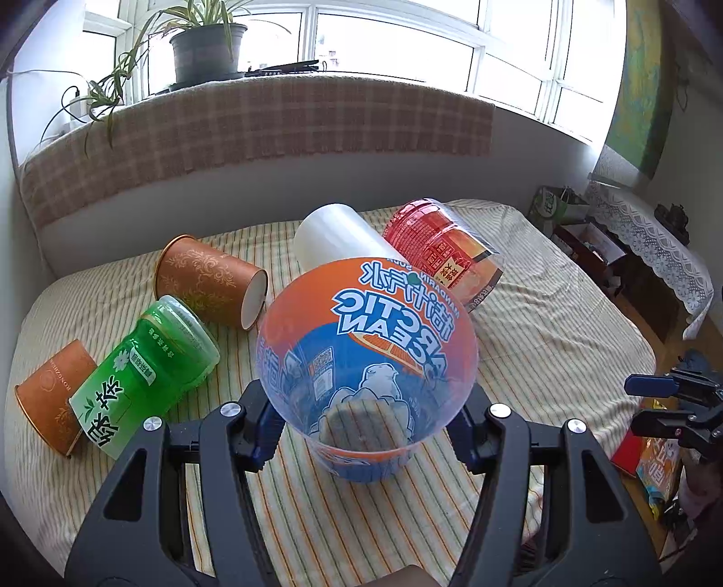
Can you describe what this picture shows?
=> A gripper is at a table with a striped cloth, where a clear printed cup is between its jaws and several other cups lie on their sides, with a potted plant on the windowsill behind.
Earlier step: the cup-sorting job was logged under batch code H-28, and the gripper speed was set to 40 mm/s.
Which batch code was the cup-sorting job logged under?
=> The job was logged under batch code H-28.
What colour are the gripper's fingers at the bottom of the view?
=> Black
what's the real distance the green cup at column 149, row 370 to pixel column 598, row 317
=> 461 millimetres.
Which is nearer to us in this shot, the green cup at column 149, row 370 or the striped cloth at column 542, row 342?
=> The green cup.
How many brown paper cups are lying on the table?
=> Two
Tell me the distance between the camera and the white cup at column 334, row 244.
=> 213 millimetres.
